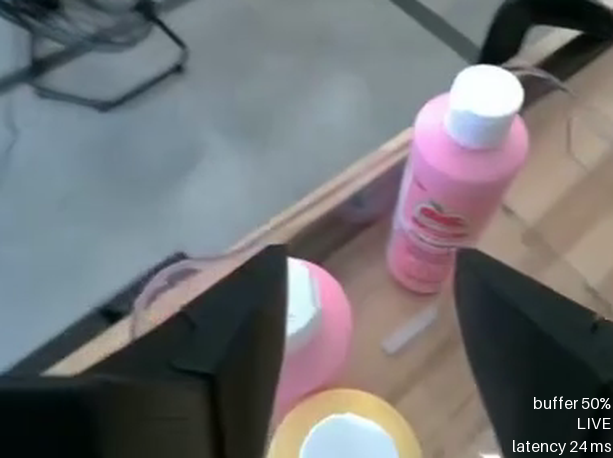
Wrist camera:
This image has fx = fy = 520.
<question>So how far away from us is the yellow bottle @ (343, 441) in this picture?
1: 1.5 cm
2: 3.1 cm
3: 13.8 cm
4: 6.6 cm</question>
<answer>3</answer>
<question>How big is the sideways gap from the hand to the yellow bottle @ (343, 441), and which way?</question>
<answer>0.5 cm left</answer>
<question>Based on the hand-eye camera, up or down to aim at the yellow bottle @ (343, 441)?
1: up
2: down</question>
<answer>2</answer>
